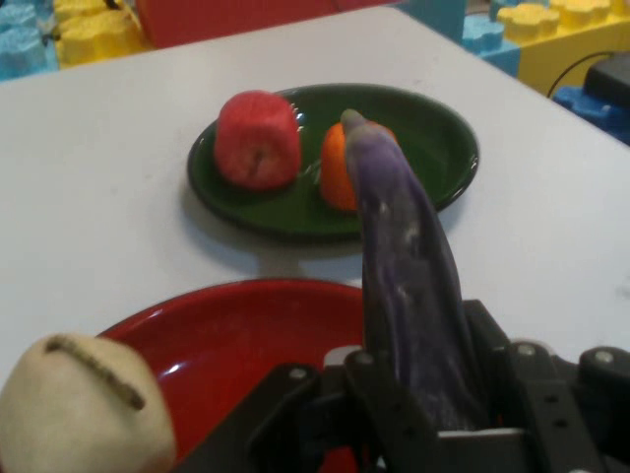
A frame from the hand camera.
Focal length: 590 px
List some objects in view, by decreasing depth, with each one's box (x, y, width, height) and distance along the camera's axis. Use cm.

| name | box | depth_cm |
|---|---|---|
| yellow toy block | [497, 0, 133, 95] | 128.9 |
| blue toy block | [462, 14, 58, 63] | 123.2 |
| blue toy block | [553, 87, 77, 58] | 96.6 |
| yellow toy block | [56, 8, 95, 61] | 93.0 |
| blue toy block | [0, 27, 58, 55] | 88.9 |
| green plate | [188, 84, 290, 158] | 47.3 |
| red apple | [215, 91, 86, 100] | 44.0 |
| orange fruit | [320, 123, 37, 88] | 42.9 |
| red plate | [102, 280, 260, 178] | 33.2 |
| beige pear | [0, 334, 176, 139] | 22.5 |

